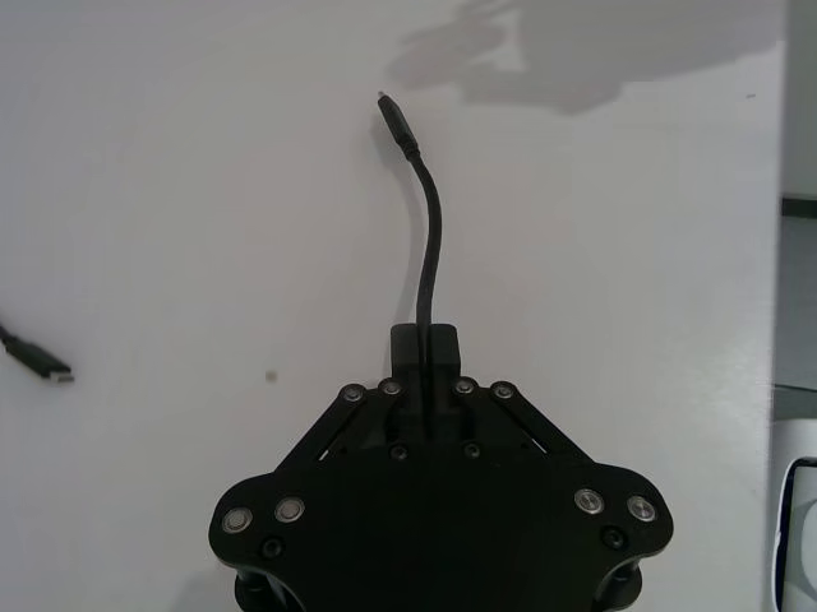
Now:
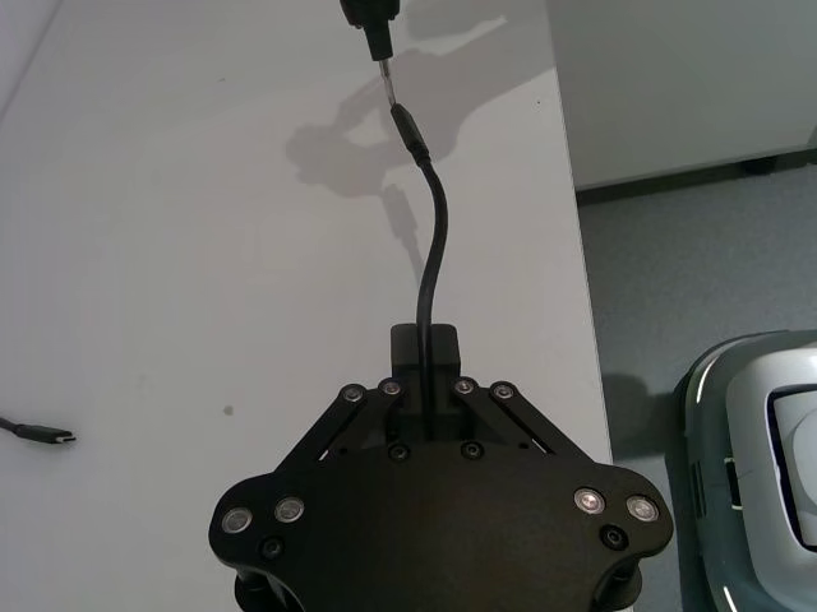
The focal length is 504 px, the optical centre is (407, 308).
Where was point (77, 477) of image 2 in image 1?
[70, 426]
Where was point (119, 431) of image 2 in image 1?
[130, 380]
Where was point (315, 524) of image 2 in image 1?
on the gripper
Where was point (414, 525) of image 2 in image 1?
on the gripper
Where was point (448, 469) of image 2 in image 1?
on the gripper
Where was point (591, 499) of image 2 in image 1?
on the gripper
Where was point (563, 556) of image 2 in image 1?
on the gripper
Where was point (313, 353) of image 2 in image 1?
hidden
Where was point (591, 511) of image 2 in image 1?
on the gripper
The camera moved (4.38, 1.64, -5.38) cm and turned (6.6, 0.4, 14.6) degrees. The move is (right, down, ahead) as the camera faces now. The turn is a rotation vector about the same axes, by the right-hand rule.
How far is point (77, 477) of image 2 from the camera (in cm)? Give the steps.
In image 1: (70, 426)
Lens distortion: small
Without the rotation = (70, 426) rotated by (-6.6, -0.4, -14.6) degrees = (100, 577)
Parallax in y = 577 - 477 = 100 px
Pixels from centre = 577 - 308 = 269 px
Depth = (focal length * move down - pixels from centre * move ahead) / parallax = (504 * 1.64 - 269 * (-5.38)) / 100 = (826.56 - (-1447.22)) / 100 = 2273.78 / 100 = 22.7 cm
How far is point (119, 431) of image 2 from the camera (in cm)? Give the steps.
In image 1: (130, 380)
Lens distortion: small
Without the rotation = (130, 380) rotated by (-6.6, -0.4, -14.6) degrees = (152, 512)
Parallax in y = 512 - 431 = 81 px
Pixels from centre = 512 - 308 = 204 px
Depth = (focal length * move down - pixels from centre * move ahead) / parallax = (504 * 1.64 - 204 * (-5.38)) / 81 = (826.56 - (-1097.52)) / 81 = 1924.08 / 81 = 23.8 cm
